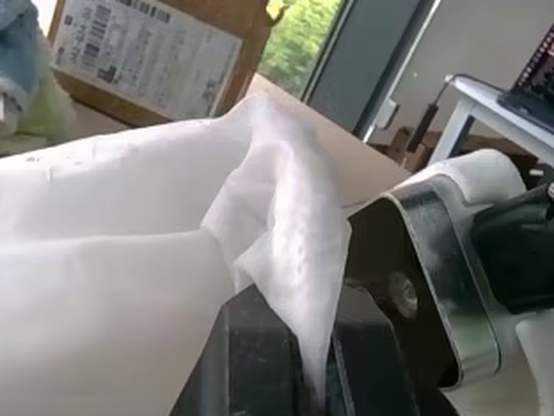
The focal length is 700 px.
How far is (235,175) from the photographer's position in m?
0.115

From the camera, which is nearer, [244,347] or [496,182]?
[244,347]

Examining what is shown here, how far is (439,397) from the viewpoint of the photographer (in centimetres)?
7.0

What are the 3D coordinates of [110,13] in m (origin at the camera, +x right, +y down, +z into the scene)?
(-0.113, -0.131, 0.477)

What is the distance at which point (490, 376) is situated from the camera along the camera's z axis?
0.120m

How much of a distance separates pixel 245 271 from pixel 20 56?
1.036 feet

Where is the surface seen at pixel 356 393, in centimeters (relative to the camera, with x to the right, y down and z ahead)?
(0.7, 1.8, 6.7)

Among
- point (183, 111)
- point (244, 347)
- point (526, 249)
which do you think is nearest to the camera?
point (244, 347)

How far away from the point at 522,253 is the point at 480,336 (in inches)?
0.68

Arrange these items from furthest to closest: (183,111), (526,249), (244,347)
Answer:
(183,111)
(526,249)
(244,347)

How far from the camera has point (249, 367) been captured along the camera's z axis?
68 millimetres

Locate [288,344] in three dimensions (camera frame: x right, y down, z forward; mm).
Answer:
(1, 15, 75)

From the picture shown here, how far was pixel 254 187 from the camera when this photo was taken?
0.370 feet

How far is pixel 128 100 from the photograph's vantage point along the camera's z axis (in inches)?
19.62

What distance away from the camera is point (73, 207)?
118 mm

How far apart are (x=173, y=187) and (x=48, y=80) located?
1.056 ft

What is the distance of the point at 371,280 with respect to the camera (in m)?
0.127

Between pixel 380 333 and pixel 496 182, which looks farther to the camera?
pixel 496 182

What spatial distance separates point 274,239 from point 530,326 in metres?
0.046

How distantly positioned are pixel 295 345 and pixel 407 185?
0.173ft

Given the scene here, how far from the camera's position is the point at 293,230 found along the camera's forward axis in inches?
3.93

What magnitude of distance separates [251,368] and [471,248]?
0.196ft
